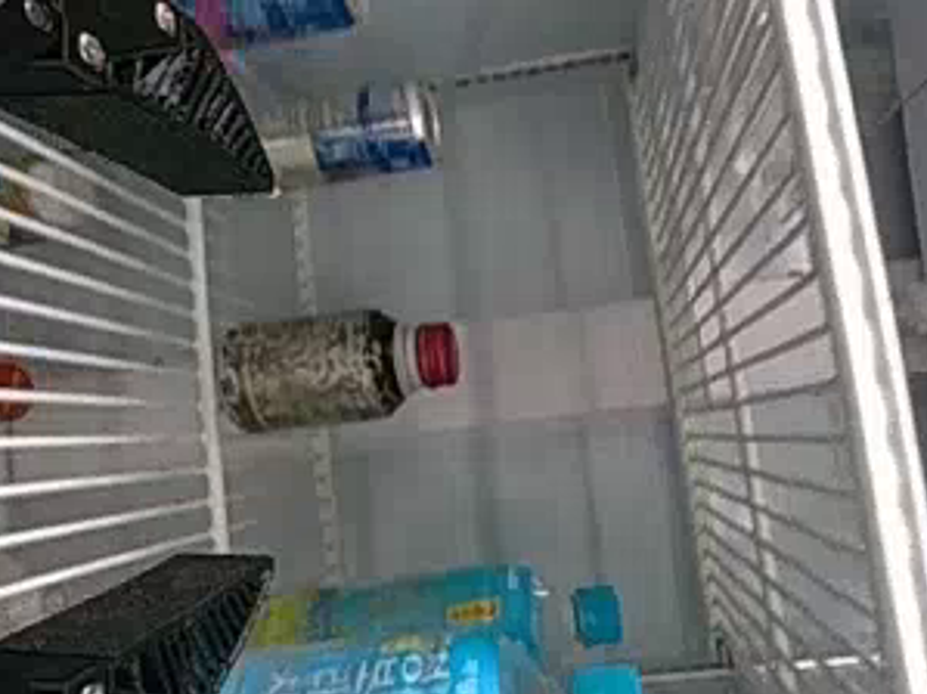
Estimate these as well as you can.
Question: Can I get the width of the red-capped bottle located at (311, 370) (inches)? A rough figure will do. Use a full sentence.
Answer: The breadth of the red-capped bottle located at (311, 370) is about 2 in.

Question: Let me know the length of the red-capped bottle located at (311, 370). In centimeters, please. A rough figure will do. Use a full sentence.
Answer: The physical length of the red-capped bottle located at (311, 370) comes to roughly 13 cm.

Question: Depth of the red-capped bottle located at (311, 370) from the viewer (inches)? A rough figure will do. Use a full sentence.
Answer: The distance from the camera to the red-capped bottle located at (311, 370) is 14 in.

